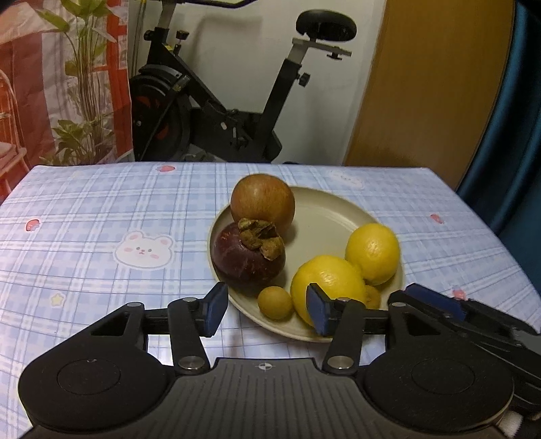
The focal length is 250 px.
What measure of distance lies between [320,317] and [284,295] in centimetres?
8.1

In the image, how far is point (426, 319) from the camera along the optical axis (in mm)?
77

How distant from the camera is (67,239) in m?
0.22

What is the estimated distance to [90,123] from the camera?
26.35 inches

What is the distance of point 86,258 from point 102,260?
2.2 centimetres

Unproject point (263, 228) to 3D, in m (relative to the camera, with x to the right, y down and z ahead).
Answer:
(-0.001, 0.000, 0.192)

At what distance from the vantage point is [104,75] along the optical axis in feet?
2.09

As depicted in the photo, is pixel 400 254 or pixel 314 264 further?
pixel 400 254

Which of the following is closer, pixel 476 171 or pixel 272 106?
pixel 476 171

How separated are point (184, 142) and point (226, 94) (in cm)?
32.4

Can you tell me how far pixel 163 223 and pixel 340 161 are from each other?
106.1cm

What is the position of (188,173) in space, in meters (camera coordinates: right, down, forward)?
(-0.111, -0.081, 0.351)

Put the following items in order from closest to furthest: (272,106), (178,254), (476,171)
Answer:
(178,254) < (476,171) < (272,106)

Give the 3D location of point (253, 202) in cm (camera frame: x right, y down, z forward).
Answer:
(-1.0, -2.3, 22.1)

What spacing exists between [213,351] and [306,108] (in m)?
1.09

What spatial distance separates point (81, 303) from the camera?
17.7 cm

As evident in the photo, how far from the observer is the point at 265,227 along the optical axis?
0.19 metres

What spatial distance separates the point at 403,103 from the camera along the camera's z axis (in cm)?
43.5

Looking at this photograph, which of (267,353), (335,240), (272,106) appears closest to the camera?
(267,353)

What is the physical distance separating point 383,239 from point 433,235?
0.591 feet

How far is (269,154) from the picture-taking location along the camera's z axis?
0.97 m

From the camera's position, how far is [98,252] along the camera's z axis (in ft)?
0.72

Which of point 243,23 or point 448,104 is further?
point 243,23
